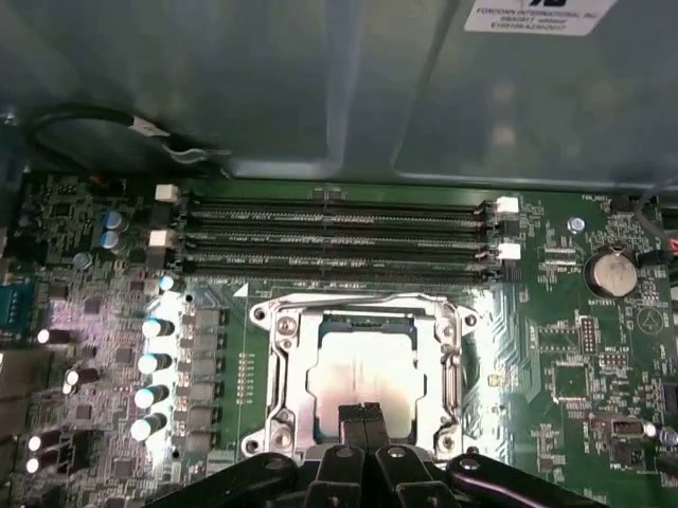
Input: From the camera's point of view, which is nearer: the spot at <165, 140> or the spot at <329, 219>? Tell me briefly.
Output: The spot at <165, 140> is nearer the lens.
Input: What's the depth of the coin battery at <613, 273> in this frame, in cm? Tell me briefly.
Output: Estimated at 18.9 cm.
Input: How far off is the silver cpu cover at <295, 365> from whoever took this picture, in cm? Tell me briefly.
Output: 17.8 cm, roughly.
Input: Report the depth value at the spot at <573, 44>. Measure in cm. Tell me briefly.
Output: The spot at <573, 44> sits about 10.4 cm away.
